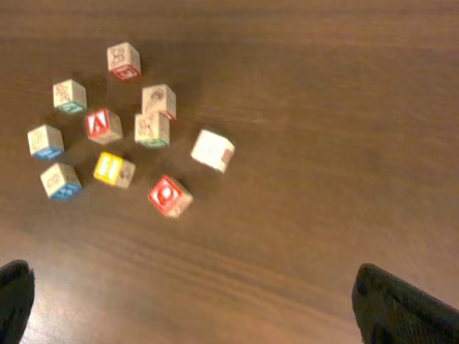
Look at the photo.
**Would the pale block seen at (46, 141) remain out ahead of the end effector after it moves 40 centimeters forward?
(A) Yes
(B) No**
(B)

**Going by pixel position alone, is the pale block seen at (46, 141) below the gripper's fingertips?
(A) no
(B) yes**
(A)

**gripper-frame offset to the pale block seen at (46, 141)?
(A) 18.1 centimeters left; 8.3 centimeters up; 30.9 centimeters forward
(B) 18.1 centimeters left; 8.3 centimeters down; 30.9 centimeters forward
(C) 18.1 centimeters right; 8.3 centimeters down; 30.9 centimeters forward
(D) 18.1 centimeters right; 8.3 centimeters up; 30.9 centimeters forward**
(B)

